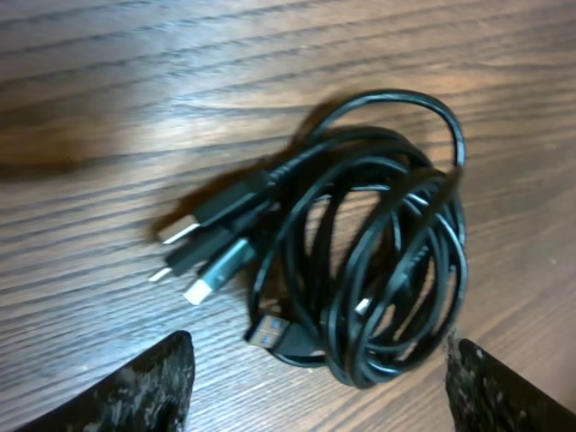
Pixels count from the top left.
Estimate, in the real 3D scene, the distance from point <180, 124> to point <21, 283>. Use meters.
Around 0.071 meters, point to point.
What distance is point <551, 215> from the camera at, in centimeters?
It's about 24.2 centimeters away.
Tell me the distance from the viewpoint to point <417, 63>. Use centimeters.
16.4 centimeters.
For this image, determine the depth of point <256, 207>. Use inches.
Roughly 5.5 inches from the viewpoint.
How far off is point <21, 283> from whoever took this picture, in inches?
Around 5.1 inches.
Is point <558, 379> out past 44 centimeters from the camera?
no
